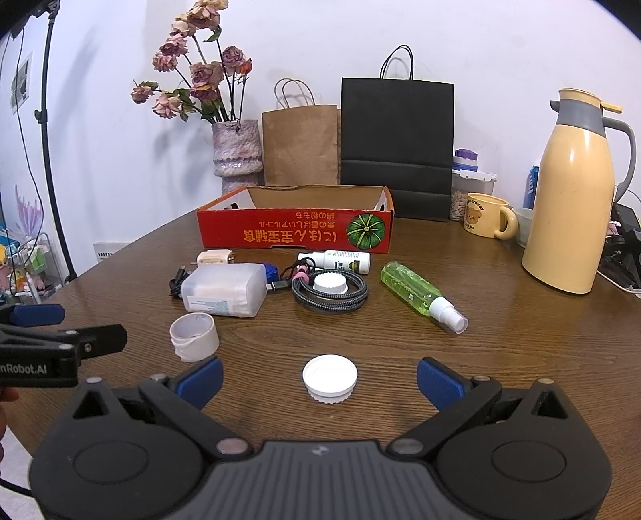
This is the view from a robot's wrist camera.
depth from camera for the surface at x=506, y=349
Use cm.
The surface at x=506, y=349 sits about 25.6 cm away.

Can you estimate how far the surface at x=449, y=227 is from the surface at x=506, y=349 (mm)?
approx 402 mm

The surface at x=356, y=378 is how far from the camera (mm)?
220 mm from the camera.

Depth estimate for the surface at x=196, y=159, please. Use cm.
The surface at x=196, y=159 sits about 82.6 cm away.

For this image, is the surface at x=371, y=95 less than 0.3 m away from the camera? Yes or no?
No

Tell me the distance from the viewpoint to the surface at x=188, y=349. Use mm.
About 247 mm.

